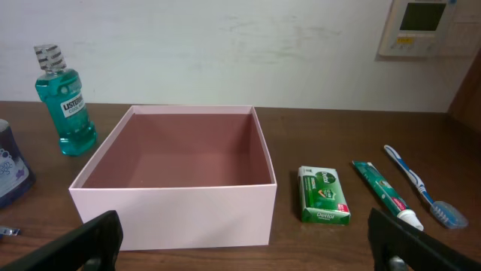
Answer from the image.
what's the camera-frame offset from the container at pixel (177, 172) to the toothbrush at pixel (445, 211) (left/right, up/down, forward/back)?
14.4 inches to the right; 1.6 inches down; 3.1 inches back
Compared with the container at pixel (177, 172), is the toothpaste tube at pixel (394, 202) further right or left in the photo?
Right
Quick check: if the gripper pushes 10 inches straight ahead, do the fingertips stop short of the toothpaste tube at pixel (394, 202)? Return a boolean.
False
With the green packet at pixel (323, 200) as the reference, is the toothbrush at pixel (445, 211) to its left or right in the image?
Right
